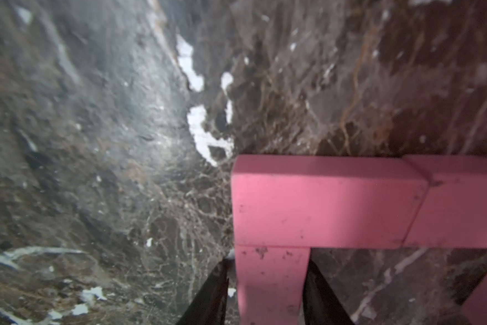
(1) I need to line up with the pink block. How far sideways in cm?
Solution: right by 0.4
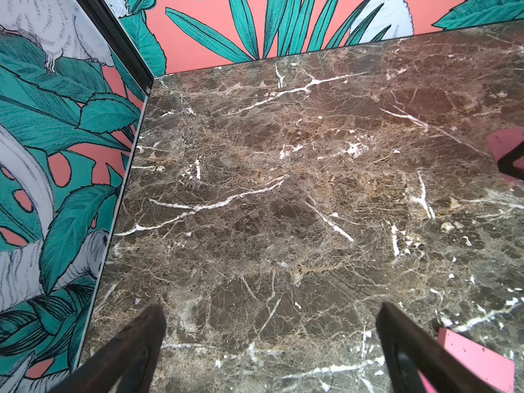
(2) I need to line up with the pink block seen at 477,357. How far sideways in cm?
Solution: right by 21.1
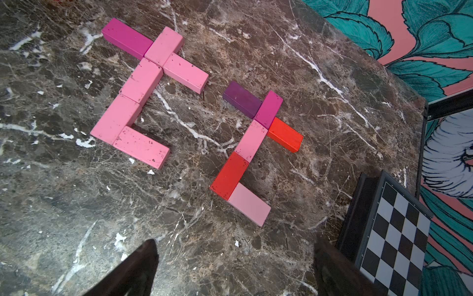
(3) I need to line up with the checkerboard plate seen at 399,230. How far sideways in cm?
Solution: right by 27.1
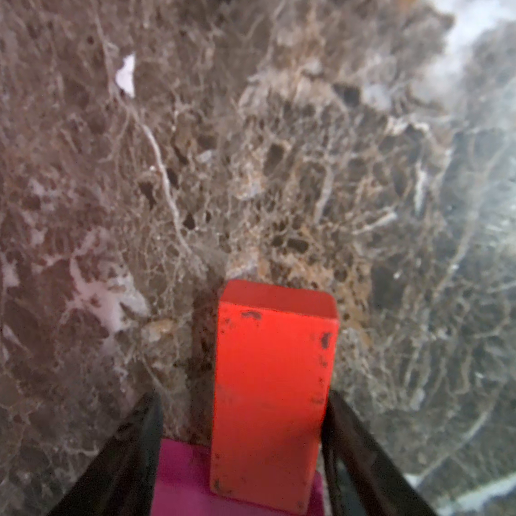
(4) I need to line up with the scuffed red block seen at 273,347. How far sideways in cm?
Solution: right by 0.8
